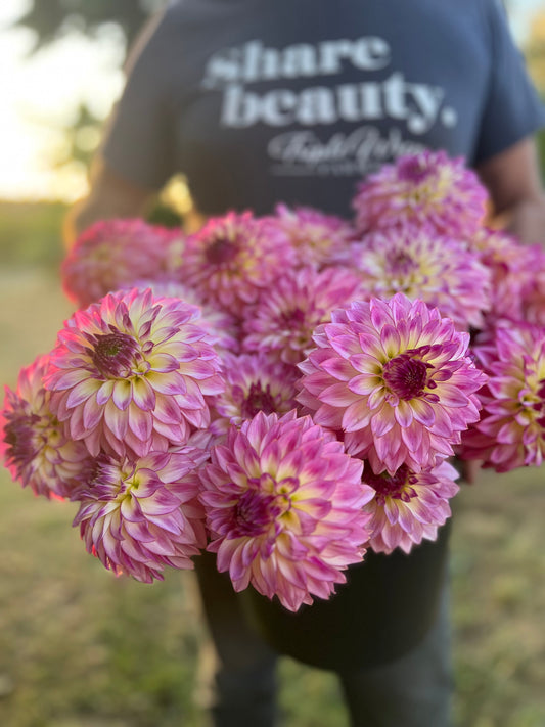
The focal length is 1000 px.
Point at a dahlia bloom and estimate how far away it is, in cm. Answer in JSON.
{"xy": [284, 507], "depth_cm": 76.3}
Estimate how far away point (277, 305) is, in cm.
90.0
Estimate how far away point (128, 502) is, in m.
0.794
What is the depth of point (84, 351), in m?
0.805
